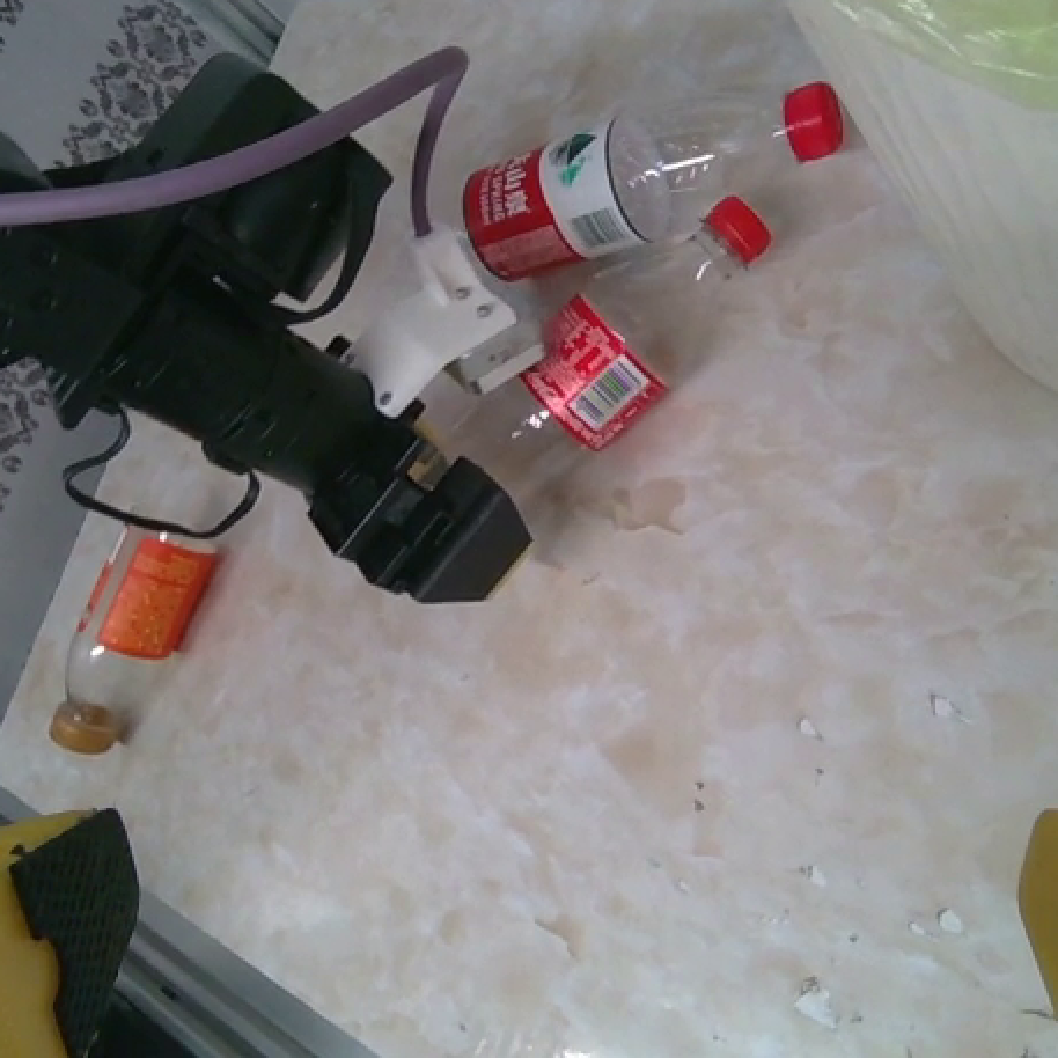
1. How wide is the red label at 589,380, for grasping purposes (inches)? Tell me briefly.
Something like 2.3 inches.
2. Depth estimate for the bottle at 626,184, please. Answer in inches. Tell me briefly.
About 17.2 inches from the camera.
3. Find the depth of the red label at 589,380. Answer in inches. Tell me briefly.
Depth: 16.6 inches.
